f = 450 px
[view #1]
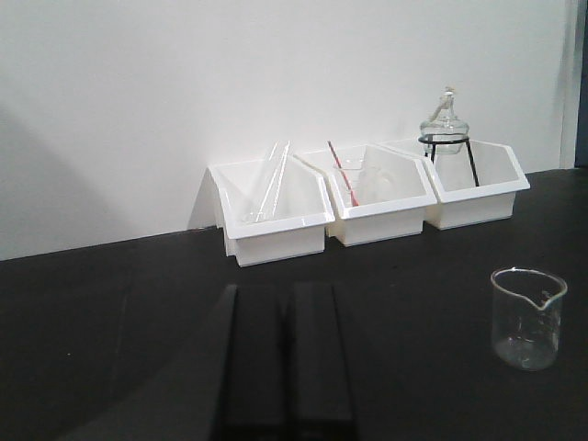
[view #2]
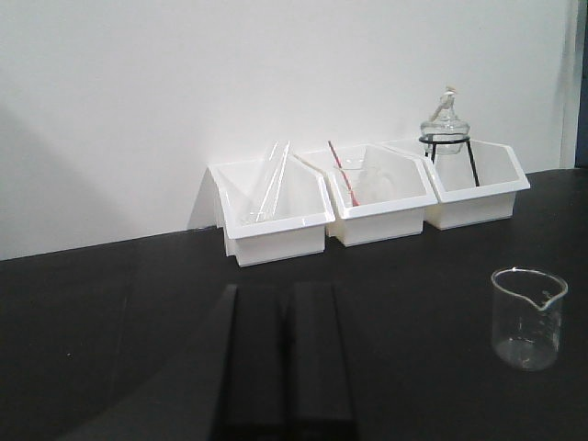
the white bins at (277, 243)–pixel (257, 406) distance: 56 cm
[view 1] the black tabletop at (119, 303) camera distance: 58 cm
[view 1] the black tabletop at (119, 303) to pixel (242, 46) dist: 45 cm
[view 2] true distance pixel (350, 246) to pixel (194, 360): 61 cm
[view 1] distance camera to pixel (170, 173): 79 cm
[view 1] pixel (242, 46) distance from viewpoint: 77 cm
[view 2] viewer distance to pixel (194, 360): 8 cm
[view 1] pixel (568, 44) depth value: 92 cm
